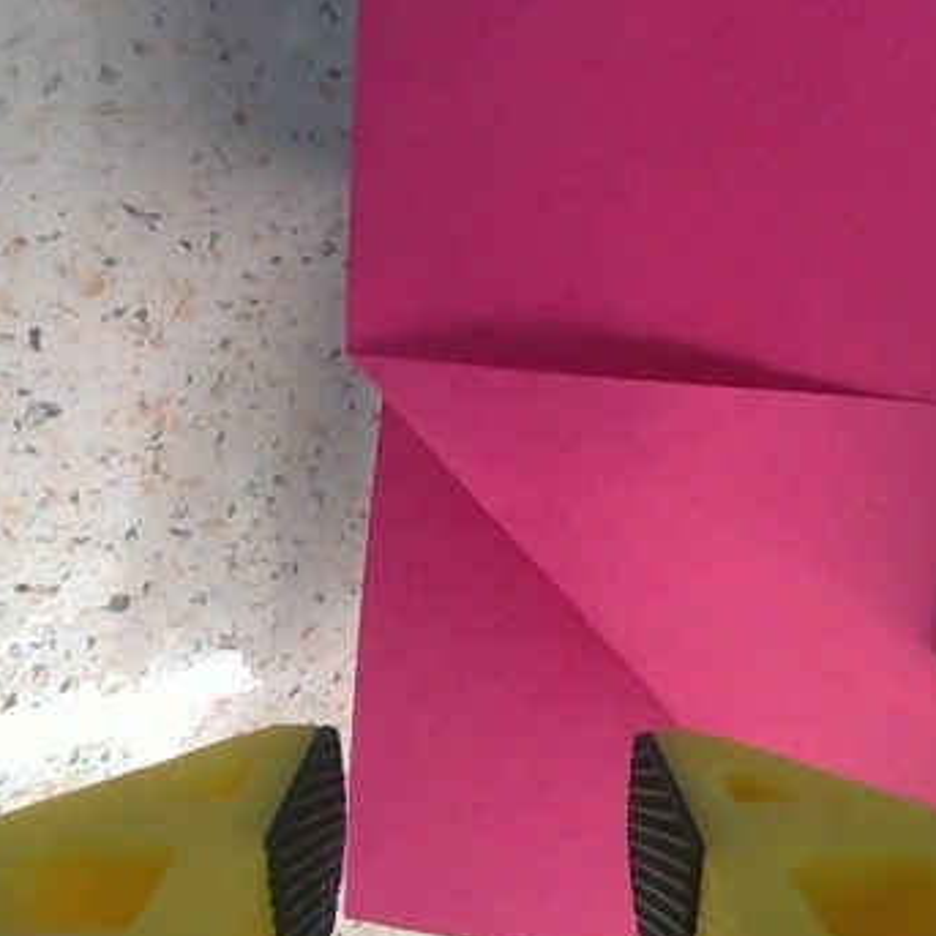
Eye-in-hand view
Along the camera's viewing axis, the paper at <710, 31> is 13.6 centimetres out.
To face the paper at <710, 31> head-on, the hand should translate 2.8 centimetres right and 5.2 centimetres up.
